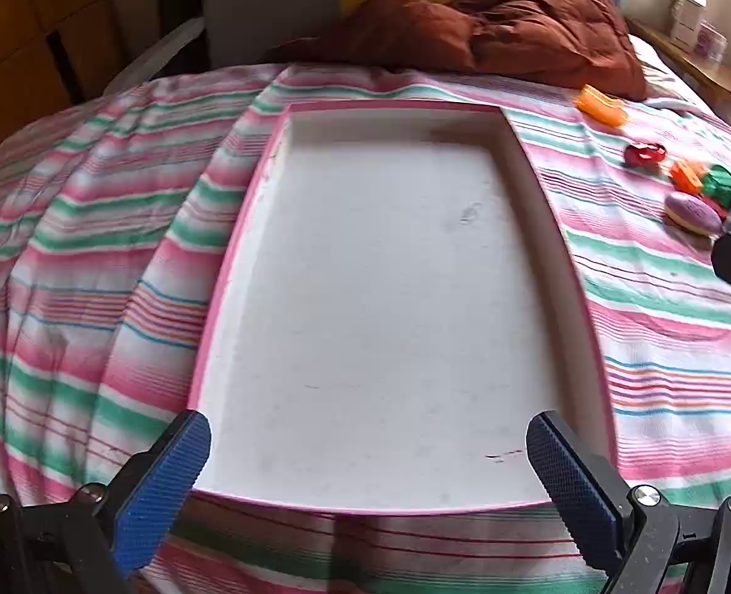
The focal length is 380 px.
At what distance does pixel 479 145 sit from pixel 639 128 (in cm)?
27.1

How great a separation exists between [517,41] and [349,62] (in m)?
0.21

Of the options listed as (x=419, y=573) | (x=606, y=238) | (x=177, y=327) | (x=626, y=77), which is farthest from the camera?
(x=626, y=77)

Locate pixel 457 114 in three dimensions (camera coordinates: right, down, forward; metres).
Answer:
(0.079, -0.157, 0.293)

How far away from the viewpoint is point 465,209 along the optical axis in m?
0.25

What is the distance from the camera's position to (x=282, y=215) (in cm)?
25.5

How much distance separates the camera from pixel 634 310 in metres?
0.21

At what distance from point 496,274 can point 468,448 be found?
0.347 ft

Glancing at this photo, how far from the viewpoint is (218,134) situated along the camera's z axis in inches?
13.01

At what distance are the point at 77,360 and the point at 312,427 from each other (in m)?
0.17

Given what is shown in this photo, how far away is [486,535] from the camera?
0.463 ft

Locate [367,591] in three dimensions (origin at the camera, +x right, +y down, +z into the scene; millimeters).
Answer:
(1, 131, 131)

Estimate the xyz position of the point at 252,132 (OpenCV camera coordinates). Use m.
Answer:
(-0.107, -0.156, 0.324)

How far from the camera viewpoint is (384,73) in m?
0.39

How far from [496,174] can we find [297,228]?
0.16 metres

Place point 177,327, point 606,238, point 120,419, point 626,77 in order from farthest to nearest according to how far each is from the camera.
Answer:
1. point 626,77
2. point 606,238
3. point 177,327
4. point 120,419

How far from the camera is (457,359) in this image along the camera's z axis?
19.0 cm

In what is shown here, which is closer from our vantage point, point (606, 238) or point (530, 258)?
point (530, 258)

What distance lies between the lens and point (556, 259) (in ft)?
0.67

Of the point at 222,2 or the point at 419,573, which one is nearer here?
the point at 419,573

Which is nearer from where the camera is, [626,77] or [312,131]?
[312,131]

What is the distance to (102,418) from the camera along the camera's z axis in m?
0.17

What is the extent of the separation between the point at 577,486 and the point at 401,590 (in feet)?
0.35
